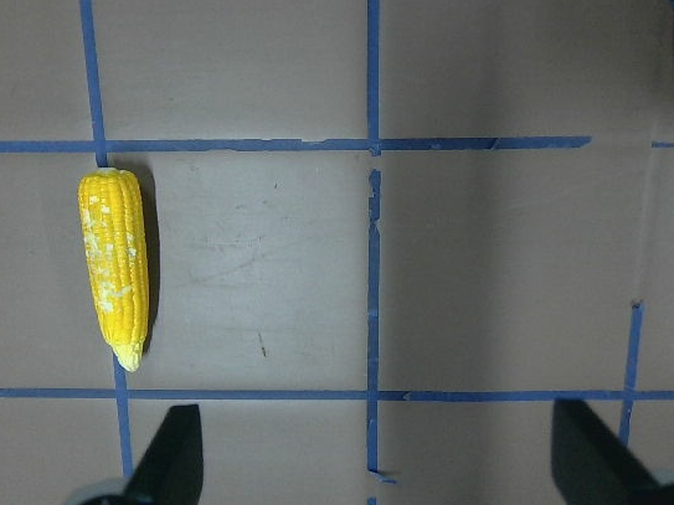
1. Right or left: which way to slide the gripper toward the corn @ (109, 201)?
left
2. Robot, how far up or down in your own frame do you need to shift to line up with the corn @ (109, 201) in m? Use signs: + is up.
0.030
3. Forward distance along the gripper's pointing direction, fingertips to the corn @ (109, 201) in m?
0.301
